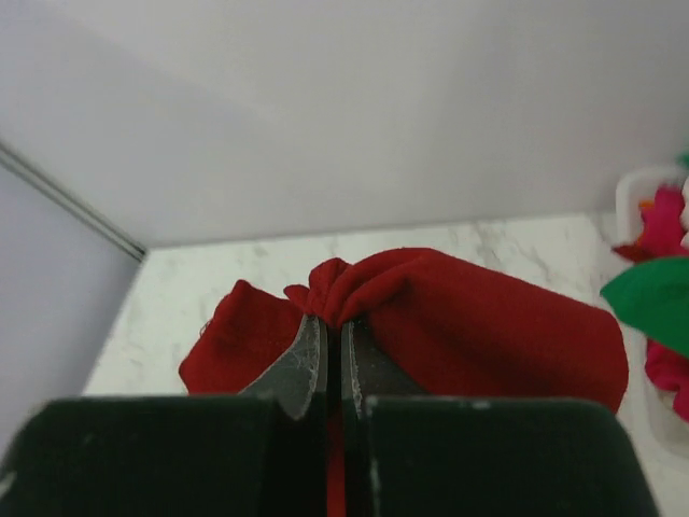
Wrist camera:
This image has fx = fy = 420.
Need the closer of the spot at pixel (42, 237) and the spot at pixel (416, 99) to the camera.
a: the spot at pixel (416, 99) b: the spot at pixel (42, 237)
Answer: a: the spot at pixel (416, 99)
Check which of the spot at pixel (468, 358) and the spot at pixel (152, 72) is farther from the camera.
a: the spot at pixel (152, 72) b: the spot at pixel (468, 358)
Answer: a: the spot at pixel (152, 72)
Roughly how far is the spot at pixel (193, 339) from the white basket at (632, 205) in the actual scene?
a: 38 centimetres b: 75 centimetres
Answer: b: 75 centimetres
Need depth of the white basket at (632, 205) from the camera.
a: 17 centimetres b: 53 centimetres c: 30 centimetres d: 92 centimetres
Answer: b: 53 centimetres
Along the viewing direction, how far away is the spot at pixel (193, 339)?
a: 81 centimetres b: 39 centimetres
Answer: a: 81 centimetres
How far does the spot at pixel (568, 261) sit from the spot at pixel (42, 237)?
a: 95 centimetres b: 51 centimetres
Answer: a: 95 centimetres
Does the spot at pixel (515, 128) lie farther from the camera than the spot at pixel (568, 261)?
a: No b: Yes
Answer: a: No
